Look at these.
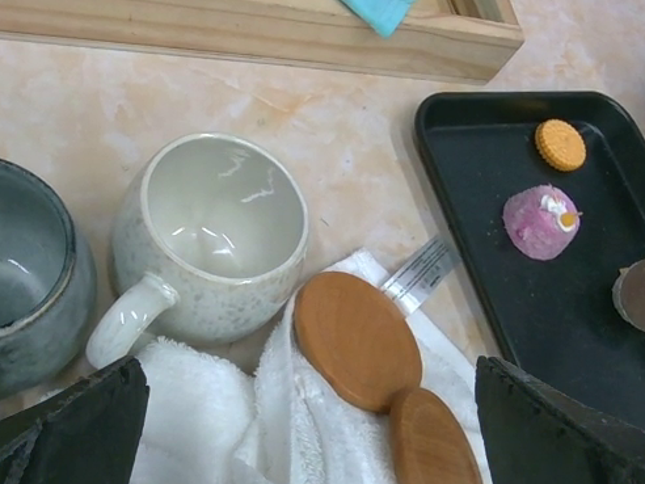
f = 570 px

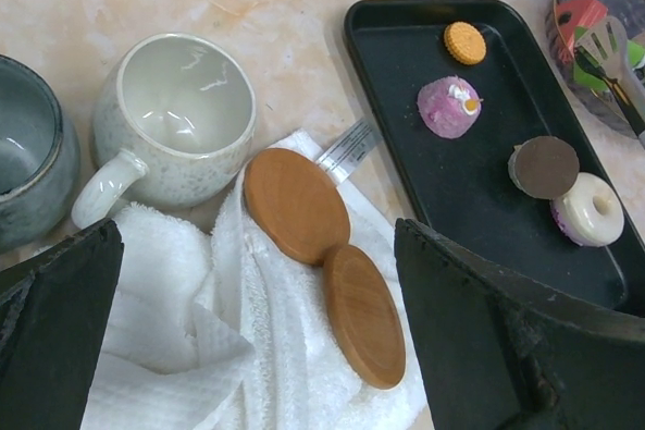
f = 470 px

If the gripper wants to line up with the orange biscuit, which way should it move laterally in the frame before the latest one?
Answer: right
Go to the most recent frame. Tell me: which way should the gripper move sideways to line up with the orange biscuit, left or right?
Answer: right
